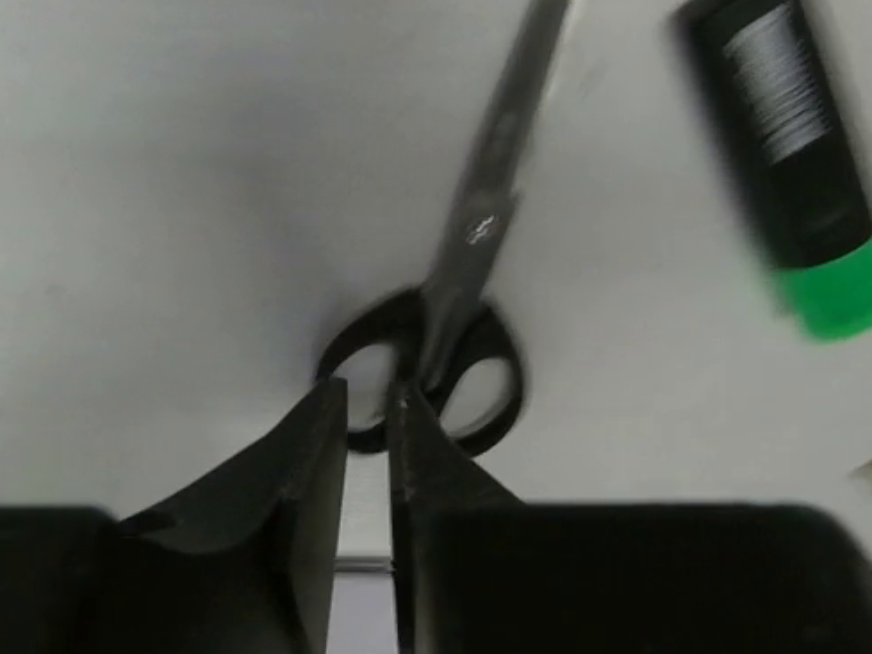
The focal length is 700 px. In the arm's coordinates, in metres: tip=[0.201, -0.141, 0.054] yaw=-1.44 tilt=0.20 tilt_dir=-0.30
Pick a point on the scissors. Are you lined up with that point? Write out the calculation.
Scissors: pixel (443, 328)
Where the gripper would land: (357, 268)
Error right in the picture ~ 0.023 m
Error up in the picture ~ -0.017 m
Picture right, in the arm's axes = (cos(yaw), sin(yaw)) = (cos(-1.44), sin(-1.44)) = (0.130, -0.991)
Picture up, in the arm's axes = (-sin(yaw), cos(yaw)) = (0.991, 0.130)
Move = error right * picture right + error up * picture up = 0.023 * (0.130, -0.991) + (-0.017) * (0.991, 0.130) = (-0.014, -0.025) m
Target = tip + move = (0.201, -0.141) + (-0.014, -0.025) = (0.187, -0.166) m
Length of the move = sqrt((-0.014)**2 + (-0.025)**2) = 0.029 m
Lined up (within 0.02 m)? 0.029 >= 0.02, so no
